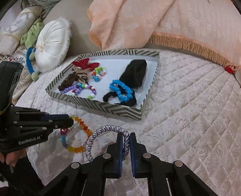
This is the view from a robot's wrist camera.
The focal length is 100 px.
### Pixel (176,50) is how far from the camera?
34.6 centimeters.

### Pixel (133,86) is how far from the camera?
21.9 centimeters.

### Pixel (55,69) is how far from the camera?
50.8 centimeters.

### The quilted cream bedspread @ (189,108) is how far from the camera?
16.9 centimeters.

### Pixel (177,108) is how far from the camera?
17.6 centimeters.

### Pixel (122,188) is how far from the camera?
10.0 centimeters.

